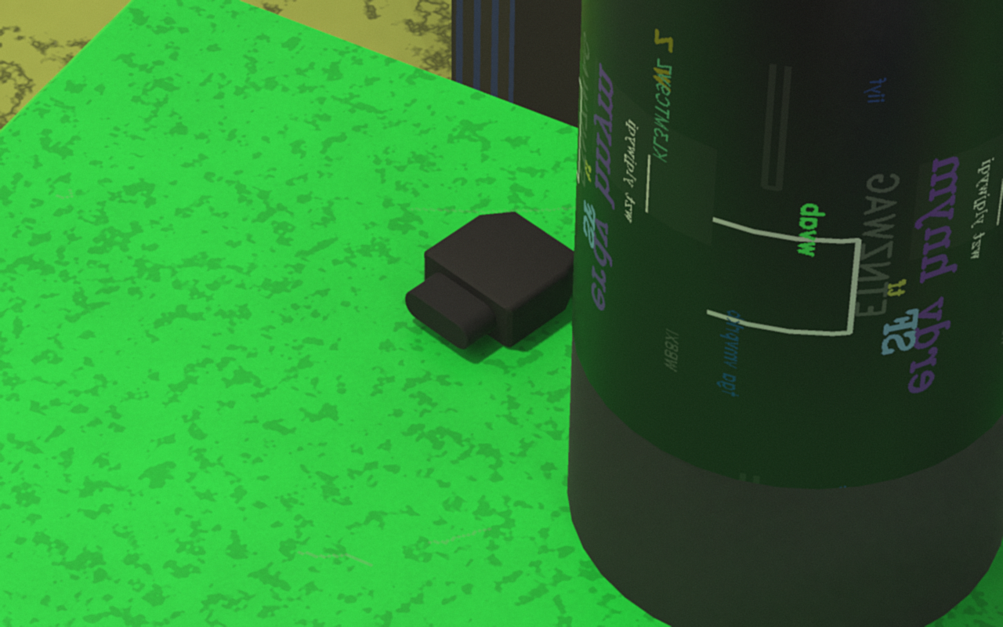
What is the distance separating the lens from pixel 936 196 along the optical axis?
24.34 inches

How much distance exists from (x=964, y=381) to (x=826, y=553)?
3.8 cm

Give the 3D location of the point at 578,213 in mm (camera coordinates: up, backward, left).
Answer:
(16, -661, -12)

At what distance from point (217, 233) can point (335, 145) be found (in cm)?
3.3

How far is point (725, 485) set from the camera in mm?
661

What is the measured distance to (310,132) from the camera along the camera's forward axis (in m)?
0.78

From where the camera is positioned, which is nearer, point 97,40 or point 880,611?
point 880,611

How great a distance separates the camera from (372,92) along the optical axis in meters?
0.79

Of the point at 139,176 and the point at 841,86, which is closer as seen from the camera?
the point at 841,86

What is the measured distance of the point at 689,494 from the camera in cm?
66.6

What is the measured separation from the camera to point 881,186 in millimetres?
613

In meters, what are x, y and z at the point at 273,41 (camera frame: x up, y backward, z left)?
(0.053, -0.799, 0.044)

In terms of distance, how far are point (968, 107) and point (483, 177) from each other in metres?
0.18

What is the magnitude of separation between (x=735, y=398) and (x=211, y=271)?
0.457 ft

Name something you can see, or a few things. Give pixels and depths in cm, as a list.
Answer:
- plug (493, 281): 73.6 cm

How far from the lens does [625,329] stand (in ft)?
2.15

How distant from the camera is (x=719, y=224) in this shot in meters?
0.62

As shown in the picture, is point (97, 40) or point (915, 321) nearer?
point (915, 321)
